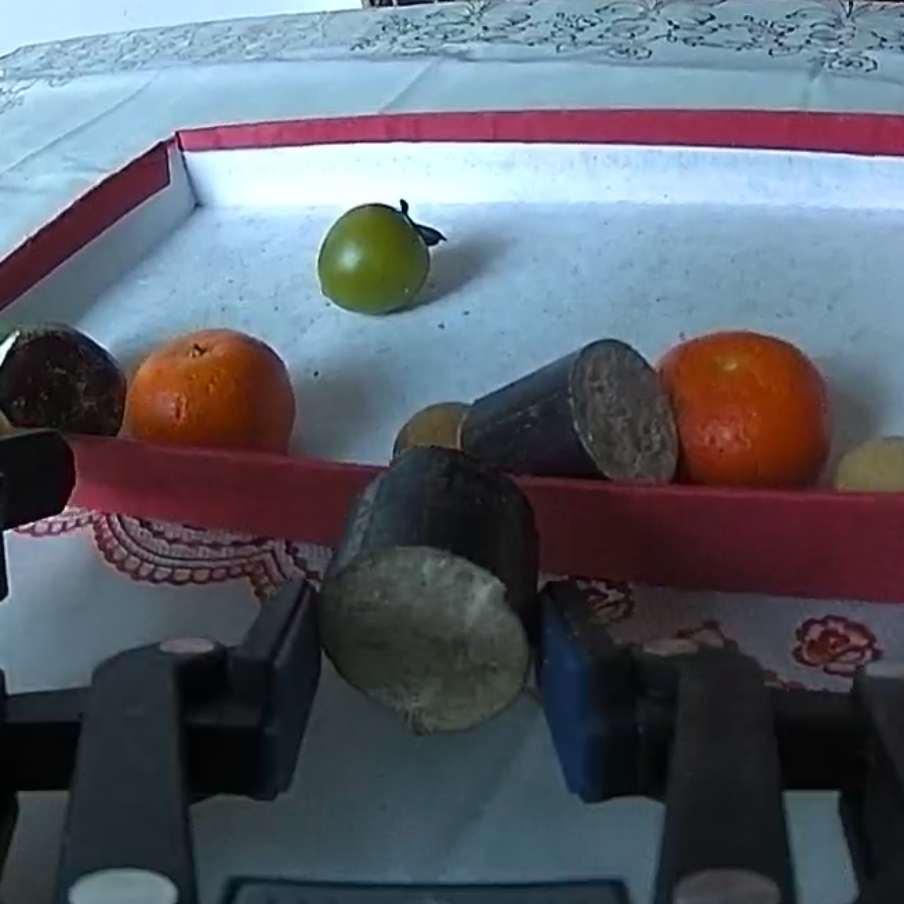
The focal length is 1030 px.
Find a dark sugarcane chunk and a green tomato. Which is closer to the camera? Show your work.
Dark sugarcane chunk: at (428, 601), depth ≈ 13.1 cm
Green tomato: at (374, 258), depth ≈ 31.4 cm
Compare the depths: 13.1 < 31.4
Closer: dark sugarcane chunk
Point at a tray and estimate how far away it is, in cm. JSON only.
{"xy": [872, 239], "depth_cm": 31.5}
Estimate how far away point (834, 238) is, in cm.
31.9
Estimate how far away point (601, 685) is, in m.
0.099
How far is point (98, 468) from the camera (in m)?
0.246
